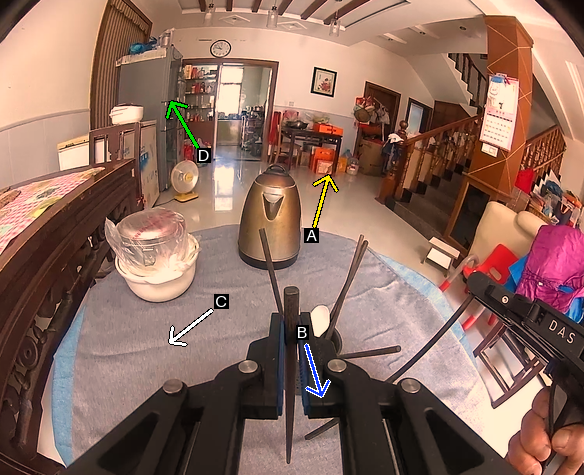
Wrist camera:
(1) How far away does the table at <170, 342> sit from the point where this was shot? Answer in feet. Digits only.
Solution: 1.1
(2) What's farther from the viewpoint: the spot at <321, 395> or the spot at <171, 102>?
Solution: spot at <171, 102>
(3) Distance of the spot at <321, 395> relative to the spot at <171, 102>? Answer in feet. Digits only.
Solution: 10.6
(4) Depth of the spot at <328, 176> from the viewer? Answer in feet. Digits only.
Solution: 13.5
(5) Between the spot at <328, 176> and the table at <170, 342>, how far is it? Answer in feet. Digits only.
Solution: 13.3
